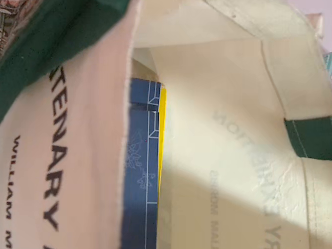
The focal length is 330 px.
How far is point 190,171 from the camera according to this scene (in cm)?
26.3

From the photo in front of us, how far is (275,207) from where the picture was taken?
0.247m

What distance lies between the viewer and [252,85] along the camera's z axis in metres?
0.237

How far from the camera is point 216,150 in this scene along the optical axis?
257 mm

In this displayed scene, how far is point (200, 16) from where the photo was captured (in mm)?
183

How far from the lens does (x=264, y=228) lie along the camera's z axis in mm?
248

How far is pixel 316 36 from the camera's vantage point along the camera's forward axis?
8.42 inches

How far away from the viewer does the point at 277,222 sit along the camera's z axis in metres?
0.247

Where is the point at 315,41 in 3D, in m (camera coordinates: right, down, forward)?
(0.090, -0.047, 0.216)

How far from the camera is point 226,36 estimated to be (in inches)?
8.21
